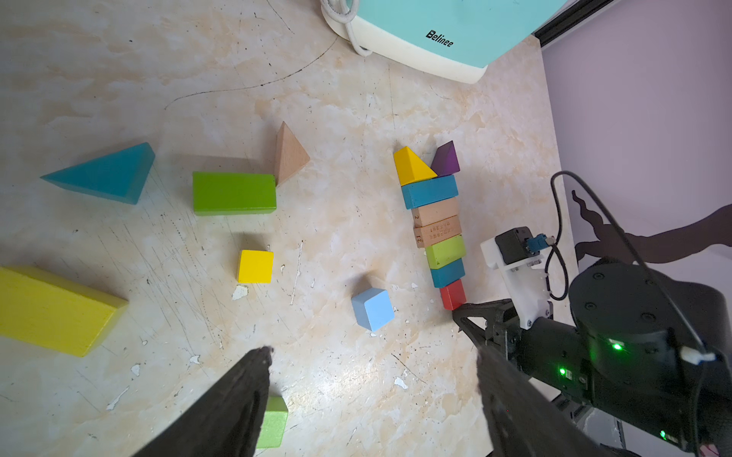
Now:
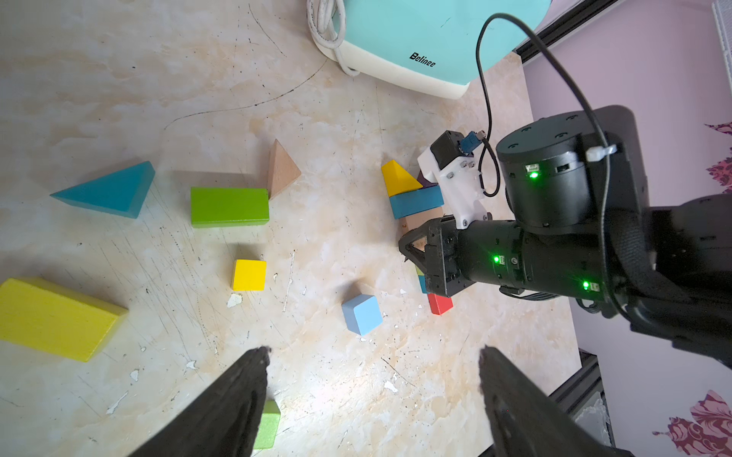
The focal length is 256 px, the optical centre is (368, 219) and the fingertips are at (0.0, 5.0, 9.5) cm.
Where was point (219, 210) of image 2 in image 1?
[223, 197]
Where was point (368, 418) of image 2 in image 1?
[378, 415]
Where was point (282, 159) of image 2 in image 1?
[290, 144]
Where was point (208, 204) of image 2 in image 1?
[212, 191]
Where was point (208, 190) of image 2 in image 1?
[211, 175]
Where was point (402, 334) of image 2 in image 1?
[413, 329]
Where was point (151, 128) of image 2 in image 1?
[151, 108]
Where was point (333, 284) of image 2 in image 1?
[342, 276]
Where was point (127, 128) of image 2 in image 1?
[124, 107]
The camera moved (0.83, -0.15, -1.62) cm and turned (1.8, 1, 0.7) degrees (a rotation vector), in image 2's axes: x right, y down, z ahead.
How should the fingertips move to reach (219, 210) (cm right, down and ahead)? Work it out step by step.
Match in image 1: (223, 197)
Lens distortion: small
Corrected for the turn = (223, 197) rotated by (-1.8, -1, -0.7) degrees = (217, 207)
Disparity in y = 207 − 210 = -3 px, too small to triangulate
Depth by eye ≈ 21.6 cm
Right of the camera = (x − centre x) × depth ÷ focal length = (219 − 368) × 21.6 ÷ 256 = -12.6 cm
Down from the camera = (y − centre y) × depth ÷ focal length = (210 − 219) × 21.6 ÷ 256 = -0.8 cm
Offset = (right, down, depth) − fingertips = (-12.6, -0.8, 21.6) − (0.0, 5.0, 9.5) = (-12.6, -5.8, 12.1) cm
Between the fingers? no
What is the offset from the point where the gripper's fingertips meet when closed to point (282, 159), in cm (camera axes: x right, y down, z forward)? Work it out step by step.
Match in image 1: (290, 144)
Lens distortion: small
Corrected for the turn = (290, 144) rotated by (-1.8, -1, -0.7) degrees = (285, 153)
Disparity in y = 153 − 159 = -6 px, too small to triangulate
Depth by eye ≈ 25.2 cm
Right of the camera ≈ -8.5 cm
Down from the camera ≈ -5.5 cm
Offset = (right, down, depth) − fingertips = (-8.5, -5.5, 25.2) − (0.0, 5.0, 9.5) = (-8.5, -10.5, 15.7) cm
Between the fingers? no
